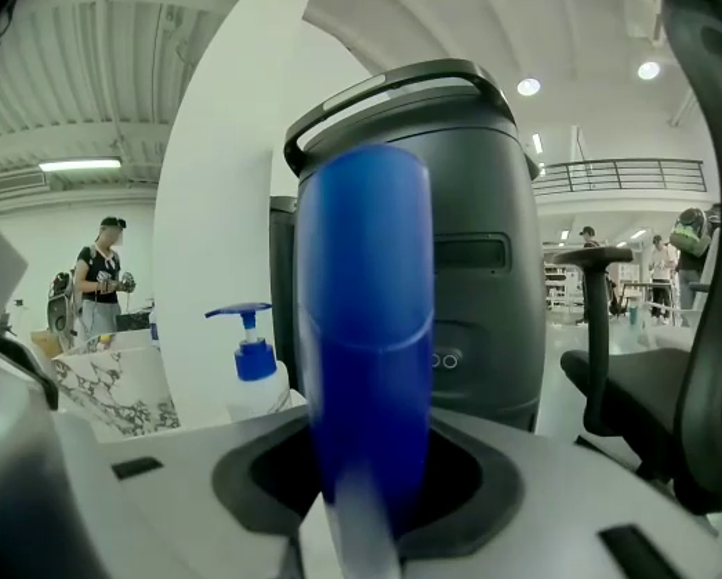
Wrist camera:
farther object (pixel <231, 181> | the bottle seen at <366, 324>): pixel <231, 181>
pixel <471, 361> depth (from camera) (cm): 28
closer one (pixel <246, 390>, pixel <224, 147>): pixel <246, 390>
pixel <294, 307> camera distance (cm): 52
